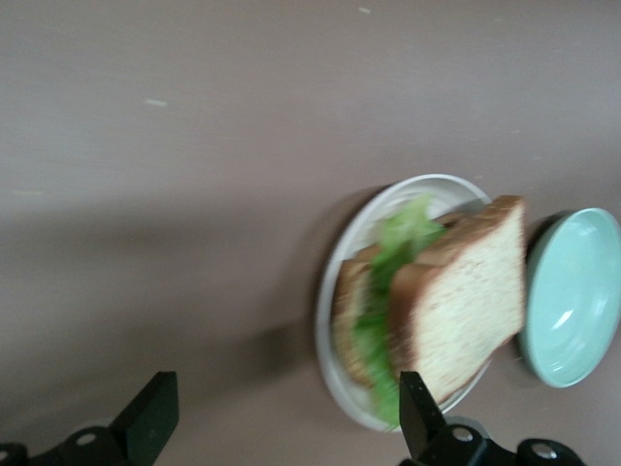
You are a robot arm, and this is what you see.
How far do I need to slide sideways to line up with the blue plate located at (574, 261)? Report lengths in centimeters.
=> Just about 31.0 centimeters to the right.
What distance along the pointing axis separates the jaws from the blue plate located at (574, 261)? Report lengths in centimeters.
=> Roughly 26.7 centimeters.
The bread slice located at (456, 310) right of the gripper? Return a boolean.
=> True
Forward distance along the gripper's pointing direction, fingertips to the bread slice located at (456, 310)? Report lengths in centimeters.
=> Approximately 8.3 centimeters.
